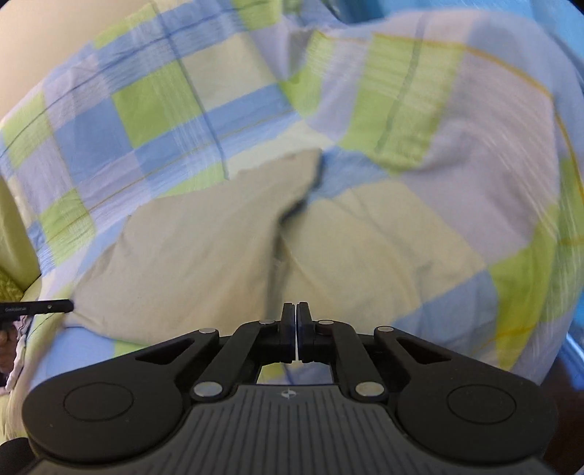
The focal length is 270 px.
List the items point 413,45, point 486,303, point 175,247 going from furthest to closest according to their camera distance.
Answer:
point 175,247 → point 413,45 → point 486,303

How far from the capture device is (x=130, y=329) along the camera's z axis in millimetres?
237

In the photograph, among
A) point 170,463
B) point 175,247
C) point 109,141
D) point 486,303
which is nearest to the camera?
point 170,463

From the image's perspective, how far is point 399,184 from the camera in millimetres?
255

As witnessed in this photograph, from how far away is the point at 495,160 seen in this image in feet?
0.563

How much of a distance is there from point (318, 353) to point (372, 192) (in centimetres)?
20.4

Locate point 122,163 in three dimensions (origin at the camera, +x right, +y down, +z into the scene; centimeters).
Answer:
(-37.7, -19.3, 50.6)

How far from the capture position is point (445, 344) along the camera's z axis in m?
0.166

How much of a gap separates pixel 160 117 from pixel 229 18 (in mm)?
278

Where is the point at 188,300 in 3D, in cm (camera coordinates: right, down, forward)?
(-9.8, 5.0, 24.5)

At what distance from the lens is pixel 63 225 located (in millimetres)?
503

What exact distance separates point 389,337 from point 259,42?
2.010ft

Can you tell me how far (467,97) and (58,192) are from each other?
0.775 metres

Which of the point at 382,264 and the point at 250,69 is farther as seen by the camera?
the point at 250,69

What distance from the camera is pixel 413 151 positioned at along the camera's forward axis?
24.8 cm

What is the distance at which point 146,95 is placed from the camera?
468 mm

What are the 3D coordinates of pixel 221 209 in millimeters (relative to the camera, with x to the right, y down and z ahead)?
(-89, -51, 344)

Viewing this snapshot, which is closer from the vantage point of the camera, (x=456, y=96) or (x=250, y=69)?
(x=456, y=96)

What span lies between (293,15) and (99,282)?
2.048ft

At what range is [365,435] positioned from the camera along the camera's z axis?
4.0 centimetres

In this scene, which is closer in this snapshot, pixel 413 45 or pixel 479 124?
pixel 479 124

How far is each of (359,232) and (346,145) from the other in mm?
180

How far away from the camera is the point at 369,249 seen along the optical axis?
0.711 ft
